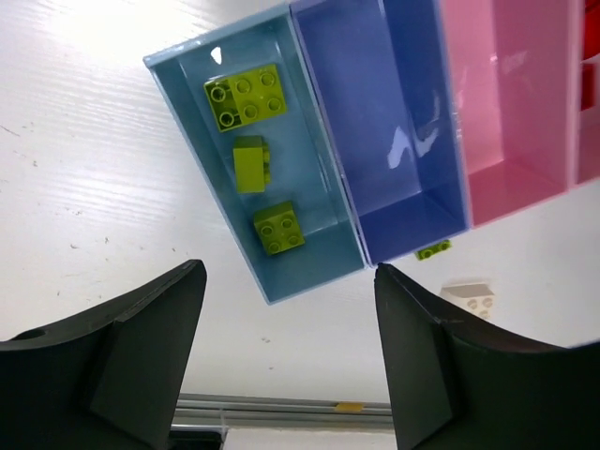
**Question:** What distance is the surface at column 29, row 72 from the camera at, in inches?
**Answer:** 9.2

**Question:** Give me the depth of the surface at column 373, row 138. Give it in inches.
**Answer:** 11.2

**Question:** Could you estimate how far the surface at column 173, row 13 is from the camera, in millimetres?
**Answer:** 229

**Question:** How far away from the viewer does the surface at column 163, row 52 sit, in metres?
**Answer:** 0.175

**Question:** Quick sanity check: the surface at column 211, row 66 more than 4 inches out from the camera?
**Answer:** Yes

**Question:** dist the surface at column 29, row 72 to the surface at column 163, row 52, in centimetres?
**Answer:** 12.3

